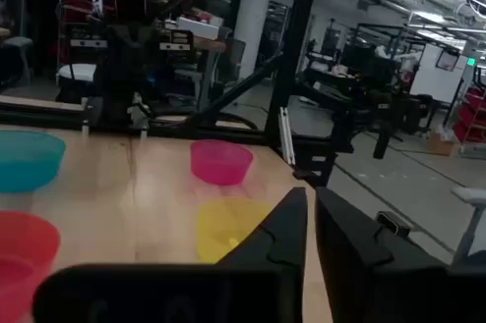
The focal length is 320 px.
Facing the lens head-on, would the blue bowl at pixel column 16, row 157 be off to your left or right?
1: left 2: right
2: right
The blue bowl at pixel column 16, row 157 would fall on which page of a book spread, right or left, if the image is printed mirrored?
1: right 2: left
1: right
